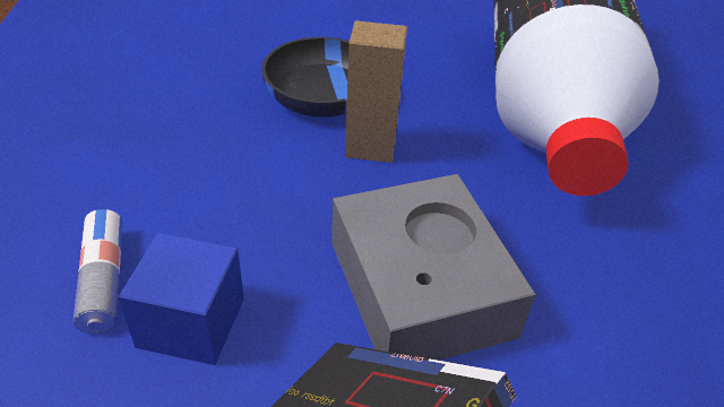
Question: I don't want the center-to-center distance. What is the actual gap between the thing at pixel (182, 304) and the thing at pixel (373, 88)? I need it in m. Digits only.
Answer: 0.092

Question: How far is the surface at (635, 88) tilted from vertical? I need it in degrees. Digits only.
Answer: 32

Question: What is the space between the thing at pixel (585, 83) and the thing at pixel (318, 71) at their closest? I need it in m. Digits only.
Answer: 0.056

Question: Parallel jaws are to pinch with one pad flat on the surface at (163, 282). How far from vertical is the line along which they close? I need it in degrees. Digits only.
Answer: 0

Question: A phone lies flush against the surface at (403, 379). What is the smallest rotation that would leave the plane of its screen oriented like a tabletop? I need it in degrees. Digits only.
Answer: 35

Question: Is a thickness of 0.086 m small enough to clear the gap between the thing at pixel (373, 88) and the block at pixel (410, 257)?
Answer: No.

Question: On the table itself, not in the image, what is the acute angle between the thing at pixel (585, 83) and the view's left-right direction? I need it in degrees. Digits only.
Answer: 82

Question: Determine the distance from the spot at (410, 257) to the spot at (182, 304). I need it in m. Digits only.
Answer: 0.079

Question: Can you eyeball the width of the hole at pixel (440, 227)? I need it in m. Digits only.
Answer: 0.026

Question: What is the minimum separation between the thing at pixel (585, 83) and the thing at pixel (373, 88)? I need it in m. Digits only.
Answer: 0.043

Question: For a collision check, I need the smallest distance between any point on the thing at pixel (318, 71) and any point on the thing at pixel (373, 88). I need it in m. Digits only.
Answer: 0.006

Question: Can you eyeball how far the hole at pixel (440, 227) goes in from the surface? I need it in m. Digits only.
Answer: 0.006

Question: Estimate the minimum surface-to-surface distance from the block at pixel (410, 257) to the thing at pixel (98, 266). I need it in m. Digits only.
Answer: 0.082

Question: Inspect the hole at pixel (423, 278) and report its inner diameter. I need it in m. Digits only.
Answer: 0.005

